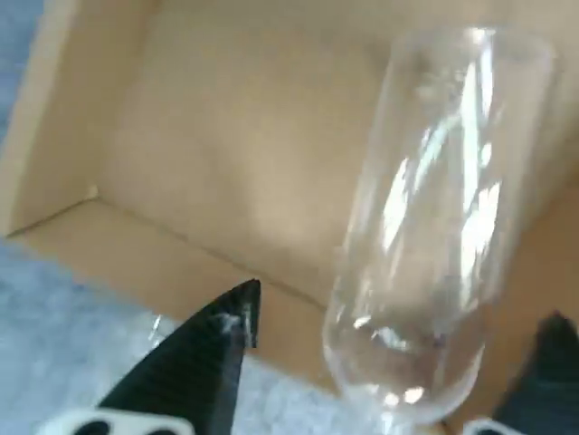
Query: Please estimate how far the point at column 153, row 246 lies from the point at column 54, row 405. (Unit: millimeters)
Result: It comes to 103 mm.
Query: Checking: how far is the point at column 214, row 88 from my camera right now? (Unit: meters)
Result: Roughly 0.130 m.
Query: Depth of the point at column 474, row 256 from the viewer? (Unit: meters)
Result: About 0.140 m from the camera.
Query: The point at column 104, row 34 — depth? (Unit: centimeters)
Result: Its depth is about 9.9 cm.
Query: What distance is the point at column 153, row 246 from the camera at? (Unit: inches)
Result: Around 5.1 in.
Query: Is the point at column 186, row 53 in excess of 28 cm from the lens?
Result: no
